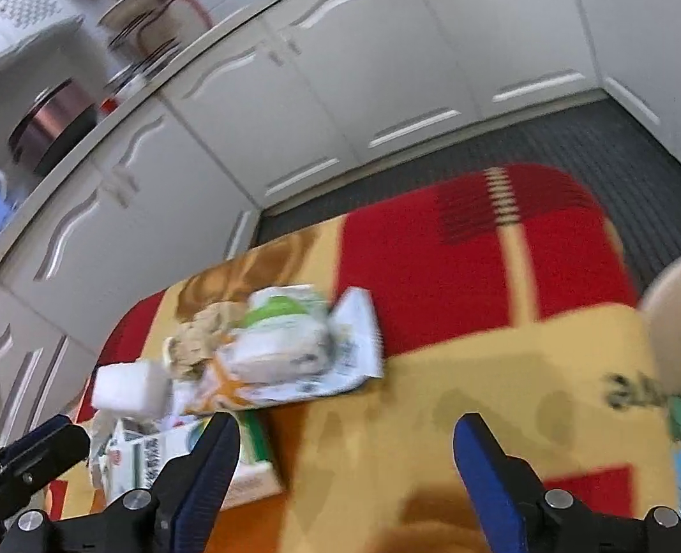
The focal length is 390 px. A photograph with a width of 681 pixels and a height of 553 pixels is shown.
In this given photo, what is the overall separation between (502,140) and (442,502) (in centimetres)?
127.0

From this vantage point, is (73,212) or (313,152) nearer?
(73,212)

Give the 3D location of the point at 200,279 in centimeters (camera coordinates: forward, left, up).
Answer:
(43.0, 15.9, -0.1)

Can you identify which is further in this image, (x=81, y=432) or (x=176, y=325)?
(x=176, y=325)

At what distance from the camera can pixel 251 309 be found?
0.260m

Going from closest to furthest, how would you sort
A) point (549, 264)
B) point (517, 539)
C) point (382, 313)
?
1. point (517, 539)
2. point (549, 264)
3. point (382, 313)

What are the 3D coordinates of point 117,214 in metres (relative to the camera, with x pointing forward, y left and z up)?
(0.930, 0.596, 0.181)

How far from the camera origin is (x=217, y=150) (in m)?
1.379

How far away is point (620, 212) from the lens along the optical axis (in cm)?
77.3

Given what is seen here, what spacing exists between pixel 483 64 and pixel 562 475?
1256 millimetres

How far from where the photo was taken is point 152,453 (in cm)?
19.5

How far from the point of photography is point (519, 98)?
1.123 meters

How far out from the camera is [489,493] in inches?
3.13

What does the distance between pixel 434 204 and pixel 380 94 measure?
104.7 centimetres

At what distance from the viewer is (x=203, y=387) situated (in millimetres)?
227

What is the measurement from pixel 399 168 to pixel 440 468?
1.302 m

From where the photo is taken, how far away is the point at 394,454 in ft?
0.602

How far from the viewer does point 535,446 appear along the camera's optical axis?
0.149m

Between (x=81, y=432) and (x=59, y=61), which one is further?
(x=59, y=61)

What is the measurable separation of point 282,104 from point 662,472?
1350 millimetres

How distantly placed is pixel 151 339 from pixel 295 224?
1092 mm

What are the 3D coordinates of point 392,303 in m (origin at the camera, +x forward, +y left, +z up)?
(0.252, -0.033, -0.017)

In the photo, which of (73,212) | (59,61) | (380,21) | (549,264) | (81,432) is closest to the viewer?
(81,432)
